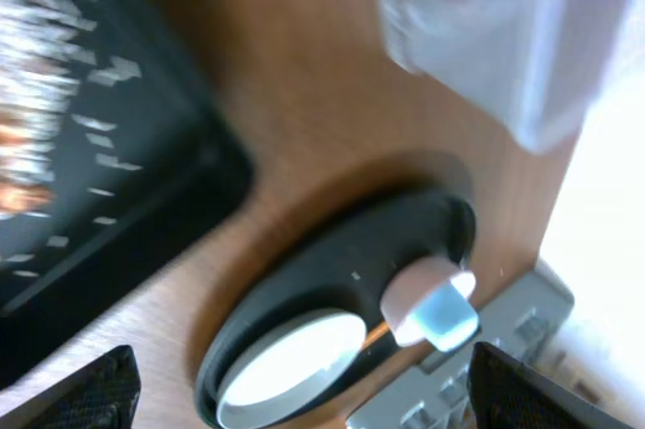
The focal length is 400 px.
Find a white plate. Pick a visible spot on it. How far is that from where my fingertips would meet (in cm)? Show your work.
Where the fingertips would meet: pixel (303, 366), depth ≈ 9.5 cm
White plate: pixel (298, 358), depth ≈ 45.6 cm
Forward = object depth − fingertip depth = 45.6 − 9.5 = 36.1 cm
Right of the fingertips ≈ -0.9 cm
Down from the fingertips ≈ 11.9 cm
Distance = √(forward² + right² + down²) = √(36.1² + (-0.9)² + 11.9²) = 38.0 cm
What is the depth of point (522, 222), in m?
0.621
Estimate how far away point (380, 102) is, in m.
0.286
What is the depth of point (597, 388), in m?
0.916
